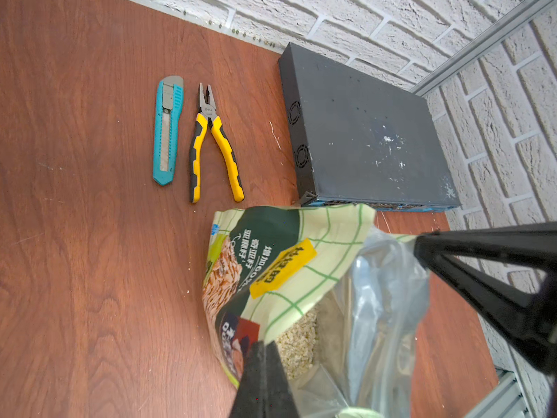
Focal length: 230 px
From the lens, the surface at <15, 330> is about 196 mm away.
From where the picture was taken, the surface at <78, 267> is about 231 mm away.
When the surface at <205, 41> and the surface at <431, 30> are compared by camera distance, the farther is the surface at <431, 30>.
Between the surface at <505, 393> and the surface at <516, 331>, the one closer to the camera is the surface at <516, 331>.
The surface at <392, 128> has a depth from the camera of 535 mm.
